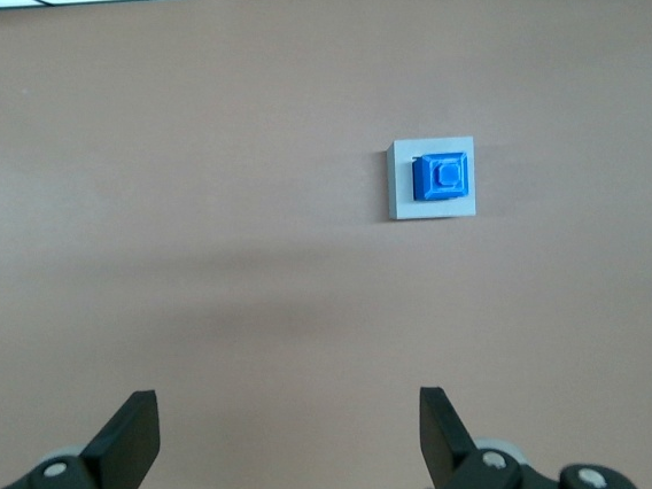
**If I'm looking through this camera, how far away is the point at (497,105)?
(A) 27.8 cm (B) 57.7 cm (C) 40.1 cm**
B

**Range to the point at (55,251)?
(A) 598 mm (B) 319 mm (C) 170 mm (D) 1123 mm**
A

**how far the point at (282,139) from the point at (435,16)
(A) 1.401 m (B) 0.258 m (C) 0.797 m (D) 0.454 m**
B

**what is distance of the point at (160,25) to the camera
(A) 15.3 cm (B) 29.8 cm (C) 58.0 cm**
C

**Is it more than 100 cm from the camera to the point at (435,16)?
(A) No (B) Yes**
A

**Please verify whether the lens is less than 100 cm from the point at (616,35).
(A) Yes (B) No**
A

